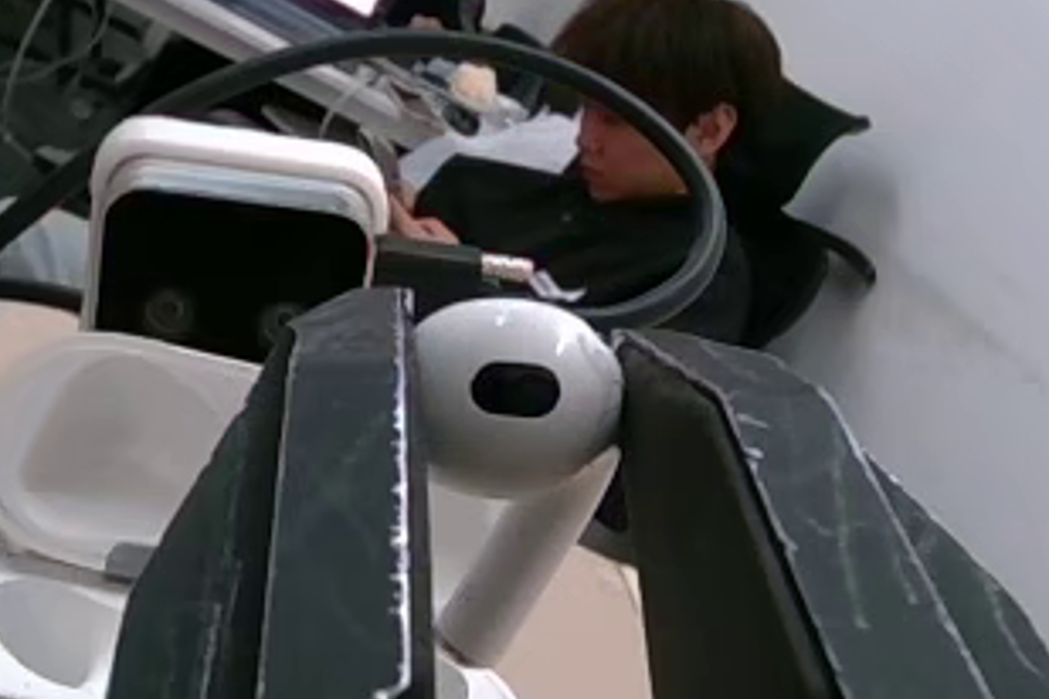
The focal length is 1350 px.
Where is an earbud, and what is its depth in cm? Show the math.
Position in the image: (521, 385)
Edges: (519, 300), (519, 497)
Apparent size = 497 − 300 = 197 px
Physical size ≈ 1.5 cm
Depth = focal length × physical size / apparent size = 1350 × 1.5 / 197 = 10.3 cm
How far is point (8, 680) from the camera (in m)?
0.135
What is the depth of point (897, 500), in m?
0.071
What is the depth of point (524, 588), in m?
0.134
